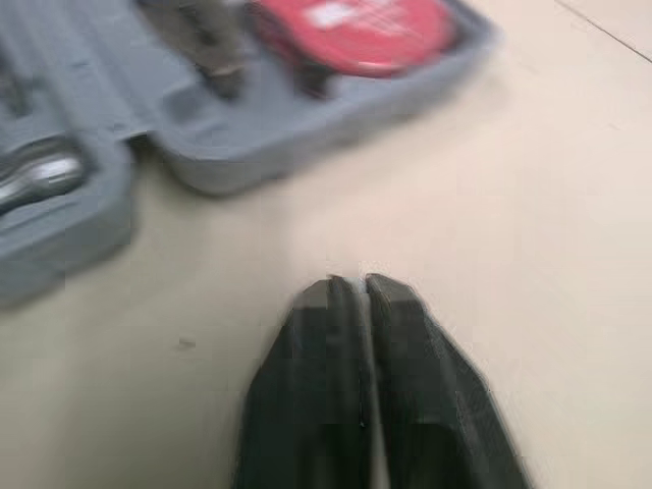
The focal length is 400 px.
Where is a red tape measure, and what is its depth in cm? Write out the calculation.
Location: (357, 25)
Edge pixels: (271, 47), (446, 47)
Apparent size = 446 - 271 = 175 px
Real size ~ 6.0 cm
Distance from the camera = focal length * real size / apparent size = 400 * 6.0 / 175 = 13.7 cm
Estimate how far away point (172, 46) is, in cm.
12.8
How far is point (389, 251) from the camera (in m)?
0.116
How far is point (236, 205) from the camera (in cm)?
11.7
